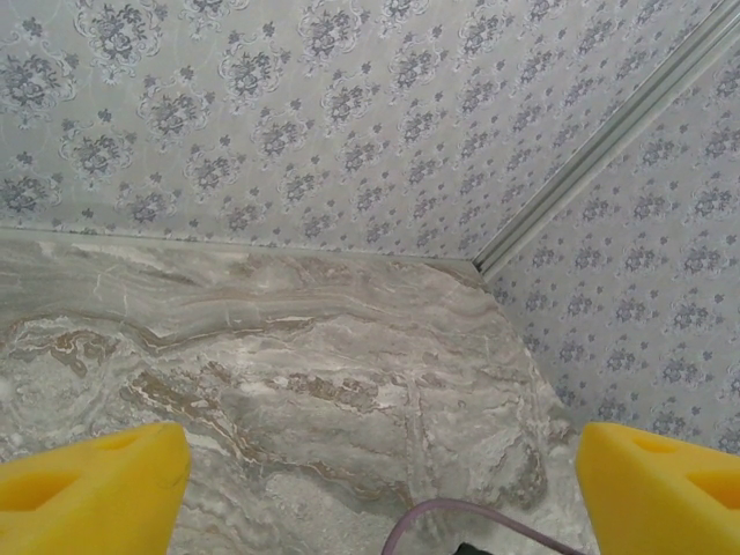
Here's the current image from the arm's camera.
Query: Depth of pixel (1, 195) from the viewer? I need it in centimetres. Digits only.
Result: 44.7
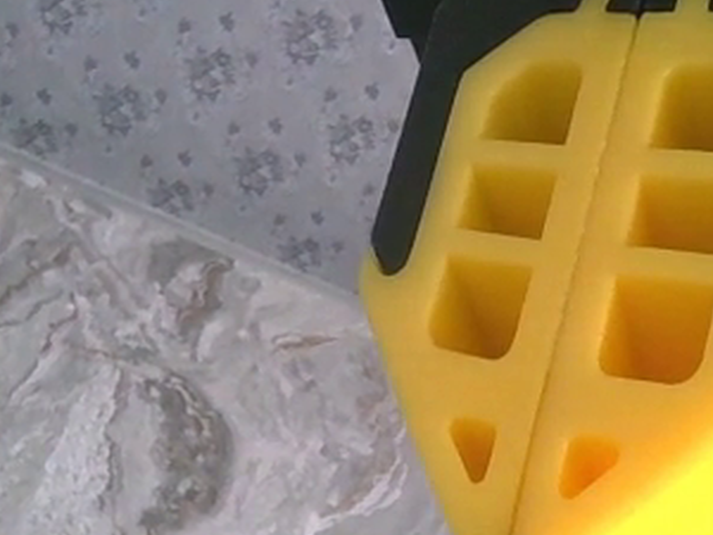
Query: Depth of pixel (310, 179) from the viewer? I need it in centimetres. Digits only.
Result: 78.6
